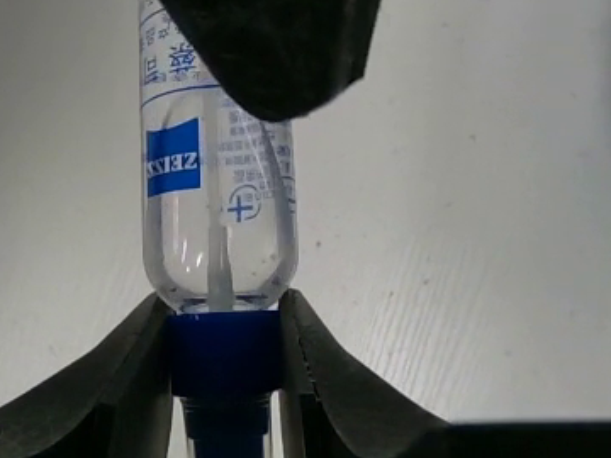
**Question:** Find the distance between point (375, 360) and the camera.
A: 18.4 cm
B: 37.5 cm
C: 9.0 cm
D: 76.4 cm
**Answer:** B

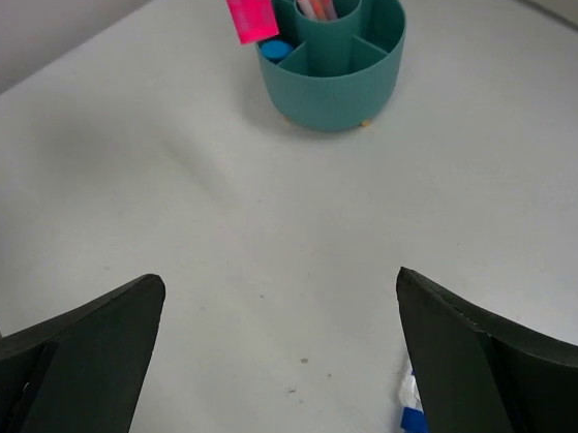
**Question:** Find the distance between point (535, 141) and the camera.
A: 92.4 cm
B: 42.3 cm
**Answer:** B

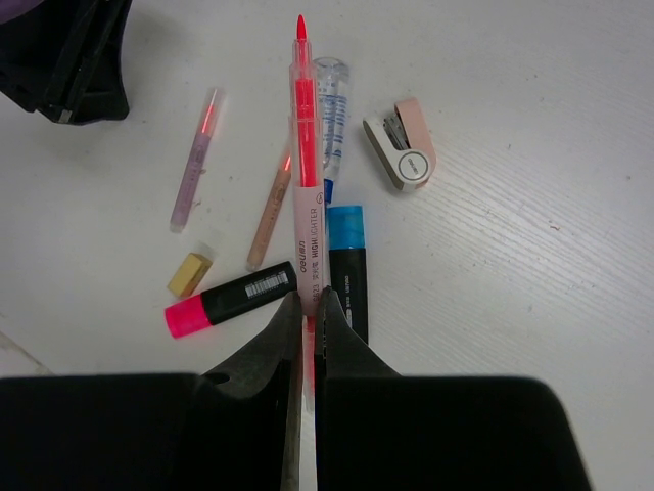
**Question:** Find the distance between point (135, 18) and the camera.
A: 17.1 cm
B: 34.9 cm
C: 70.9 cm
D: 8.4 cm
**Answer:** B

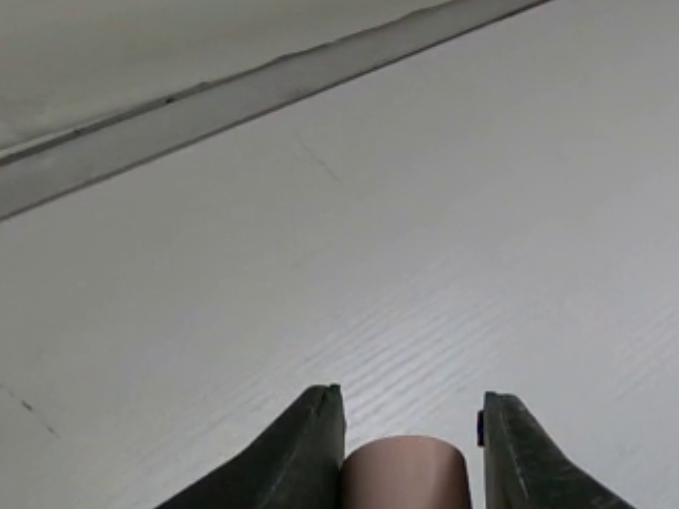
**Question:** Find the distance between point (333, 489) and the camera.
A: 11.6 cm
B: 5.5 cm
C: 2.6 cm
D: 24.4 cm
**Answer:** A

